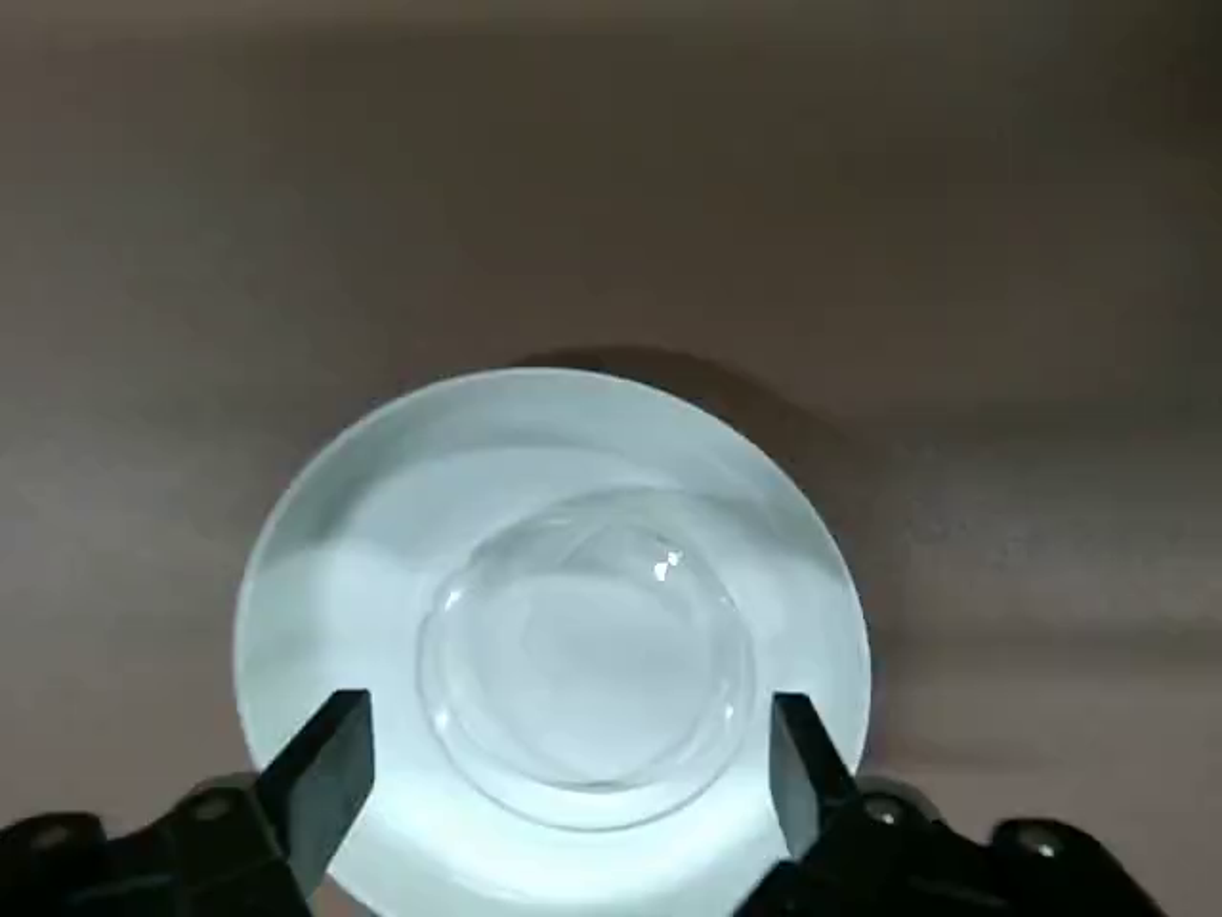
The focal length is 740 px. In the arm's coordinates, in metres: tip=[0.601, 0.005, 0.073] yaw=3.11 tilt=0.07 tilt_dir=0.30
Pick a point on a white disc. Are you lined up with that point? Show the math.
White disc: at (554, 640)
Going straight down, the gripper lands at: (607, 600)
Error right in the picture ~ -0.017 m
Error up in the picture ~ -0.014 m
Picture right, in the arm's axes = (cos(yaw), sin(yaw)) = (cos(3.11), sin(3.11)) = (-1.000, 0.032)
Picture up, in the arm's axes = (-sin(yaw), cos(yaw)) = (-0.032, -1.000)
Move = error right * picture right + error up * picture up = -0.017 * (-1.000, 0.032) + (-0.014) * (-0.032, -1.000) = (0.017, 0.013) m
New position = tip + move = (0.601, 0.005) + (0.017, 0.013) = (0.618, 0.018) m
Length of the move = sqrt(0.017**2 + 0.013**2) = 0.021 m
Lined up (within 0.02 m)? 0.021 >= 0.02, so no
